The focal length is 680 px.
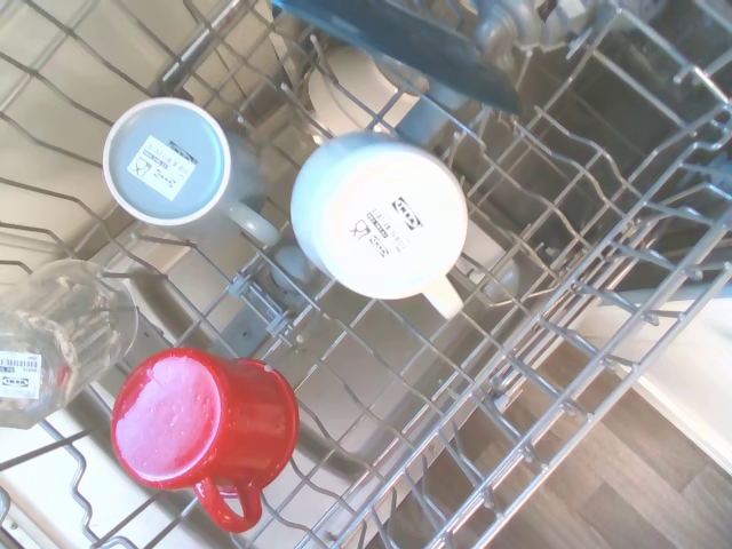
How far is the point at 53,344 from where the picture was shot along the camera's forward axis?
1.290ft

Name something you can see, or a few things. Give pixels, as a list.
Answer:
- clear glass [52, 344]

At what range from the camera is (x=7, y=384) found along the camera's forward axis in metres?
0.375
